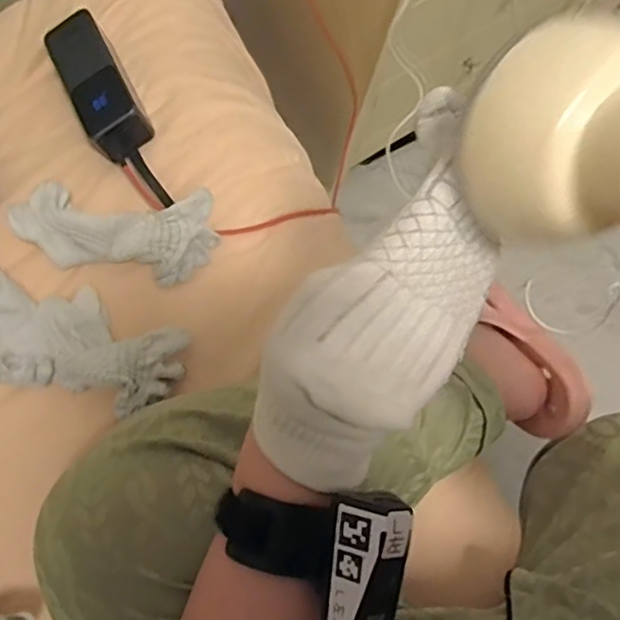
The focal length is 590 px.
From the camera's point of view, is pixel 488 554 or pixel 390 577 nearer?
pixel 390 577

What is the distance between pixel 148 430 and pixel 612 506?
1.377 ft

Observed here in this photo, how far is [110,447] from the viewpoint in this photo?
0.359 m

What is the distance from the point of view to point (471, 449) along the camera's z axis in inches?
21.62

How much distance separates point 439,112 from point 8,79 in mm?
510

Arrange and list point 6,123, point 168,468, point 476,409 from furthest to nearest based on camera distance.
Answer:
1. point 6,123
2. point 476,409
3. point 168,468

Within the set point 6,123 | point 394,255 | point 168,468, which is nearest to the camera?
point 394,255

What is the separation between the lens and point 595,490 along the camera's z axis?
1.843ft

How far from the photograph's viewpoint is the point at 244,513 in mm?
285

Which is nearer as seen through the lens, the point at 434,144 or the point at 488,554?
the point at 434,144

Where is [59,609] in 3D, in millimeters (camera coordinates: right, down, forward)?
(-152, 182, 319)

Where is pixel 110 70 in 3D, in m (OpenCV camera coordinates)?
(-0.190, -0.219, 0.563)

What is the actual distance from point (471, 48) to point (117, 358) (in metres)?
0.810

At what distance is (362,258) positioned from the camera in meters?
0.253

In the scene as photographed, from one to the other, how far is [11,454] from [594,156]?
47.7 cm

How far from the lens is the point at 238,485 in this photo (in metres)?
0.299

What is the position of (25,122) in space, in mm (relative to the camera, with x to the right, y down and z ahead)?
(-290, -186, 589)

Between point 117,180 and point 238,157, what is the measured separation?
12.1 centimetres

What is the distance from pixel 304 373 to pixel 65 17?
1.776 feet

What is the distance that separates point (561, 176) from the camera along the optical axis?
228 mm

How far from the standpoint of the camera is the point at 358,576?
0.255 meters

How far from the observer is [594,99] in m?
0.222

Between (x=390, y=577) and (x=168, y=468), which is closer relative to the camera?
(x=390, y=577)
